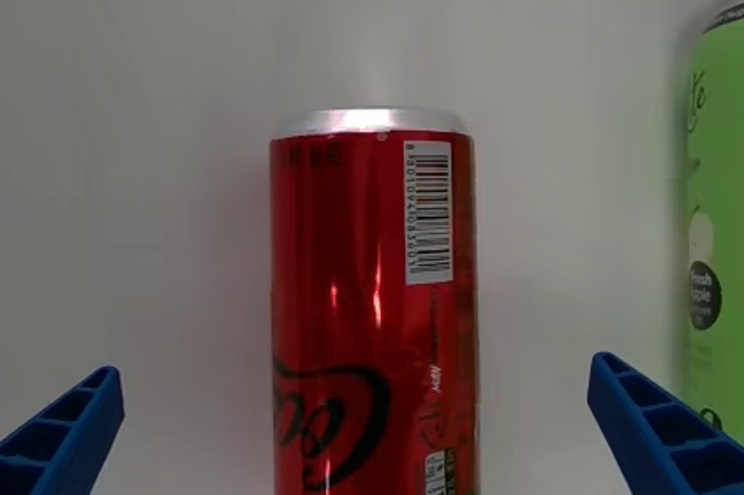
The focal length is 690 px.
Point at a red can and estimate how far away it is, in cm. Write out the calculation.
Pixel: (372, 340)
Endpoints: (271, 343), (478, 341)
Size in the image = √((478 − 271)² + (343 − 341)²) = 207 px
Physical size ≈ 5.0 cm
Distance from the camera = focal length × physical size ÷ size in the image = 690 × 5.0 ÷ 207 = 16.7 cm
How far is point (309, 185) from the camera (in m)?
0.159
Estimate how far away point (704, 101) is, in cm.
21.4
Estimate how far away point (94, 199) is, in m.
0.186
